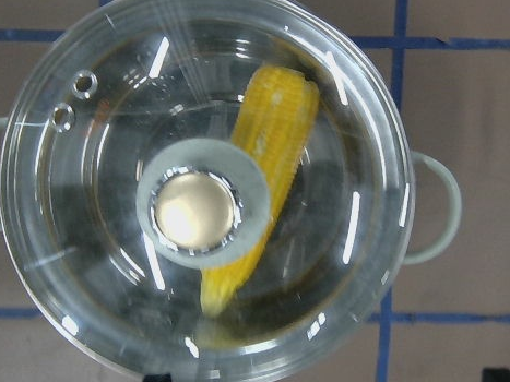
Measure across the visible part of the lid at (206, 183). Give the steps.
Real span ≈ 26.3 cm
Opposite edges: (0, 172), (413, 195)
Apparent span = √((413 - 0)² + (195 - 172)²) = 414 px
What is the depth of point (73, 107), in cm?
34.2
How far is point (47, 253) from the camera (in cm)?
33.1
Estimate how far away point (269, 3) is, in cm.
32.0
